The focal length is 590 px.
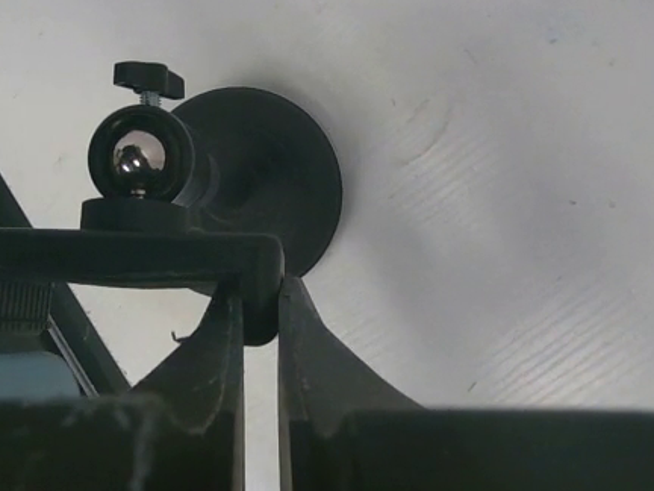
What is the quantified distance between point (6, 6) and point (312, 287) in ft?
0.908

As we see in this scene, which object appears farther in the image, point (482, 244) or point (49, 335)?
point (49, 335)

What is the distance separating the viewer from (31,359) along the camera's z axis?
0.356m

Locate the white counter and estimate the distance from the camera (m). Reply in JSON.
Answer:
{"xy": [509, 79], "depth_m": 0.294}

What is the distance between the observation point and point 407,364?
0.311m

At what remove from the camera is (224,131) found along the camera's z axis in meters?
0.300

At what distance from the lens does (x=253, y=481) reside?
335mm

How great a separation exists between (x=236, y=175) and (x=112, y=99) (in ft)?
0.368

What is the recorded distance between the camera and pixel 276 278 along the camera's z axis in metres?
0.129

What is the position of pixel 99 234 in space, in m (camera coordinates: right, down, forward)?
(-0.051, -0.002, 0.128)

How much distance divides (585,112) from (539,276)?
3.13 inches

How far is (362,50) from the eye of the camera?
310mm

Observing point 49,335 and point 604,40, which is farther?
point 49,335

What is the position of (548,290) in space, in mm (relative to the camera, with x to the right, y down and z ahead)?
(105, 21, 293)

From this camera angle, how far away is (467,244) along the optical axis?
301 millimetres

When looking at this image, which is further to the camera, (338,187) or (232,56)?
(232,56)

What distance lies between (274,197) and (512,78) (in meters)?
0.130

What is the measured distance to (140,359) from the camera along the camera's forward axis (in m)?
0.350
